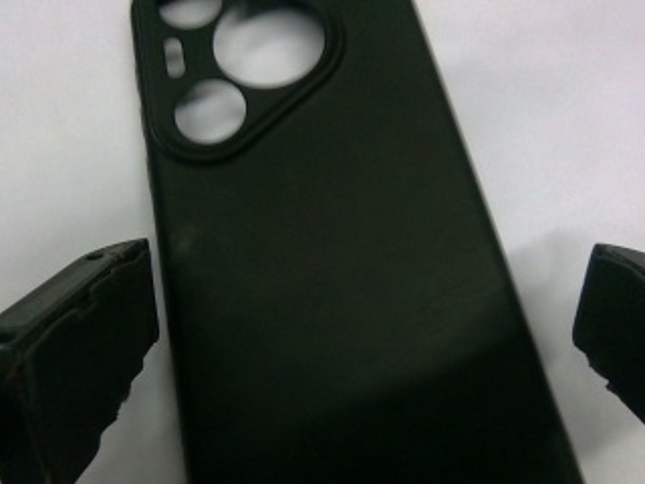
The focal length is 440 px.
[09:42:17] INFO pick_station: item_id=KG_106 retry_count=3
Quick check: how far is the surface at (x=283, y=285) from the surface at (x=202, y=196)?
2.9 cm.
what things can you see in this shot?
a black phone case with camera cutouts, two dark gripper fingers and a whitish surface underneath.
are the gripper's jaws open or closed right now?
open, with a gap between them
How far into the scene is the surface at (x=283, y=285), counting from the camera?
9.7 cm.
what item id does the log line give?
KG_106
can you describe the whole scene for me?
a black phone case is lying on a plain whitish surface, with its camera cutouts near the top of the view. two dark, rough-edged gripper fingers come in from the left and right sides. there's a soft shadow across the lower part of the case.
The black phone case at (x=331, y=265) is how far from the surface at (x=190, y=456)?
5.1 cm.
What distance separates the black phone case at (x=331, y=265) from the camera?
9.8 cm.
